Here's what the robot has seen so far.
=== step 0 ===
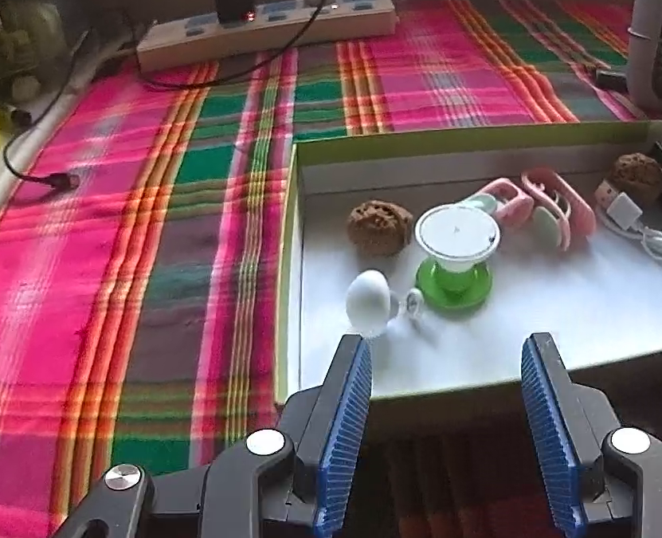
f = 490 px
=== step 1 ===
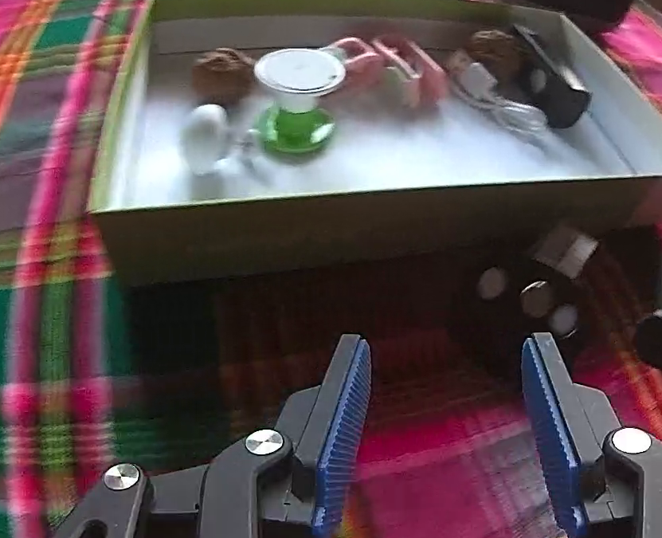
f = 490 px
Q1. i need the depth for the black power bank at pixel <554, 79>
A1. About 0.217m from the camera.

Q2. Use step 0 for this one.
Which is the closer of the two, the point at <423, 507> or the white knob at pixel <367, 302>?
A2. The point at <423, 507> is nearer the lens.

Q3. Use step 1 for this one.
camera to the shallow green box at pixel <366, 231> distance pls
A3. 0.152m.

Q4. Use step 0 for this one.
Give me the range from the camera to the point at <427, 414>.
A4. Somewhere near 0.152m.

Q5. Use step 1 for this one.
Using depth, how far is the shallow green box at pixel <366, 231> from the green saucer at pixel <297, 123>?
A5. 0.067m

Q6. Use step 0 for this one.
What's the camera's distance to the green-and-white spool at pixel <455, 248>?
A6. I'd say 0.186m.

